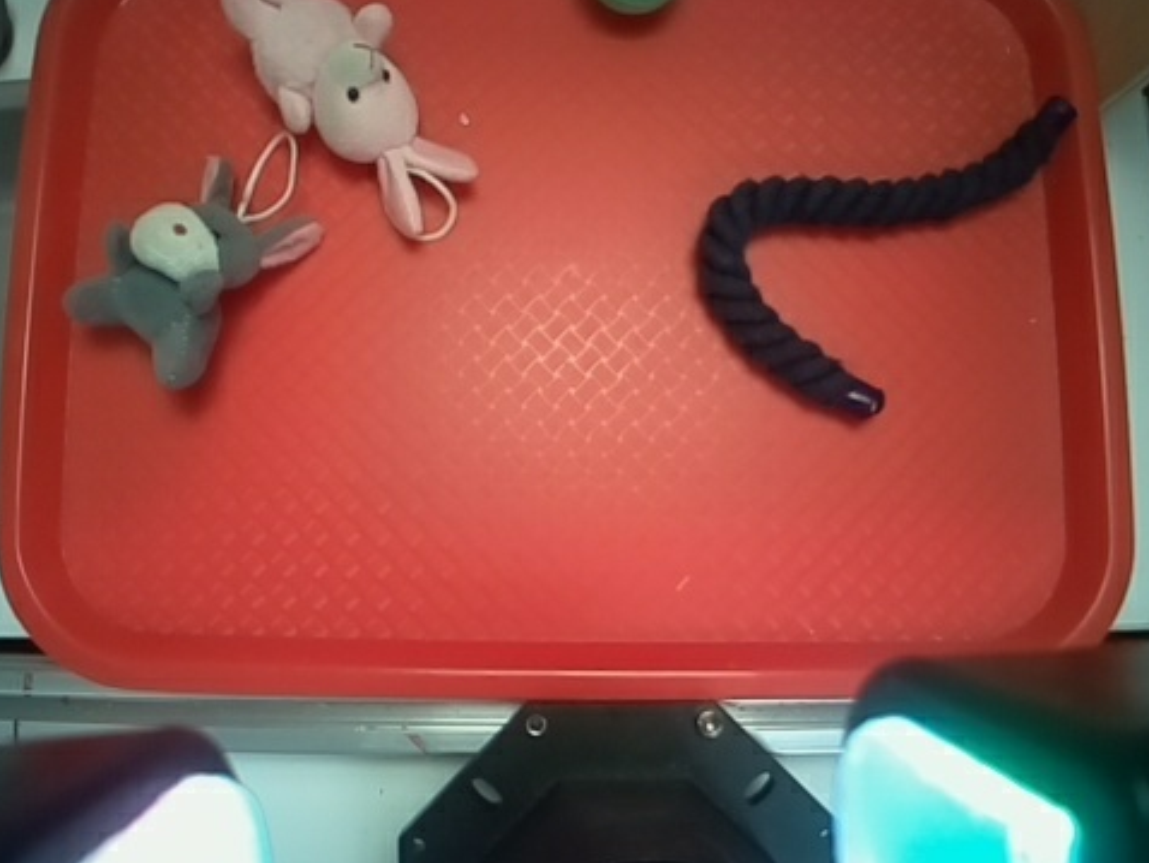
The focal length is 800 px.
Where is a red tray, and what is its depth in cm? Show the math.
Position in the image: (551, 580)
Endpoints: (10, 302), (1114, 302)
Span in pixels = 1114 - 10 = 1104 px
Real span ≈ 39.7 cm
Distance from the camera = focal length · real span / span in pixels = 800 · 39.7 / 1104 = 28.8 cm
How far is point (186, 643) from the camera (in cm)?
27.7
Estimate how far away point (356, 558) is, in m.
0.28
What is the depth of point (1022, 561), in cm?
28.4
